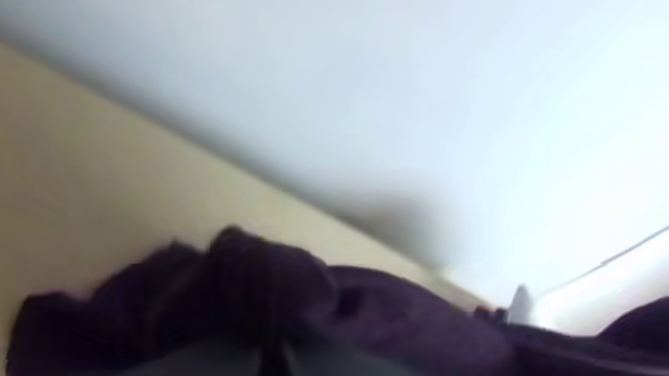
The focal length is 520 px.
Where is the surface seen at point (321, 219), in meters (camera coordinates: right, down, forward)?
(-0.016, 0.040, 0.656)

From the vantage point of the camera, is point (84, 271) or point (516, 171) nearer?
point (84, 271)

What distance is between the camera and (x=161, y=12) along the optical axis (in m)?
0.535

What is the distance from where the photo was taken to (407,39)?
0.611m

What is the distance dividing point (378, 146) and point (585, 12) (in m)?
0.354

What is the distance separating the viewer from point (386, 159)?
781 mm

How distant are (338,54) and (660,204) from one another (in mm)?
837

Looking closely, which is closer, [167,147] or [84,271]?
[84,271]

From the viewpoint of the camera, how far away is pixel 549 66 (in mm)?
665

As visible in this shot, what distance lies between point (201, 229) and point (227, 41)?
234mm

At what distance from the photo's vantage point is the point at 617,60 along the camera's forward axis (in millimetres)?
661

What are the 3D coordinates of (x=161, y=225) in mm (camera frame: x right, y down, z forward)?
(-157, 34, 451)

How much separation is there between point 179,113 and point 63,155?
0.868 feet

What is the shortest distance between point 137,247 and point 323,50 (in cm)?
33.0

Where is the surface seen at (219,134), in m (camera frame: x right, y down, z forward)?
(-0.157, -0.075, 0.698)

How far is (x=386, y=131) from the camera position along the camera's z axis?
0.734 m

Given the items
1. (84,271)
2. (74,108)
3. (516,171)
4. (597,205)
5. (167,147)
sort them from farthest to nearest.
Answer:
1. (597,205)
2. (516,171)
3. (167,147)
4. (74,108)
5. (84,271)

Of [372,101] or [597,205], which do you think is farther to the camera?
[597,205]

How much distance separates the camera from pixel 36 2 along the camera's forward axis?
488mm

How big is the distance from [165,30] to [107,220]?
0.845 feet

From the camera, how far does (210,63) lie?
0.601 metres

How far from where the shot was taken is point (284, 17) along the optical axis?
1.853 feet

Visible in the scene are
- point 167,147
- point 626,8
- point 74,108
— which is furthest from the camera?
point 626,8
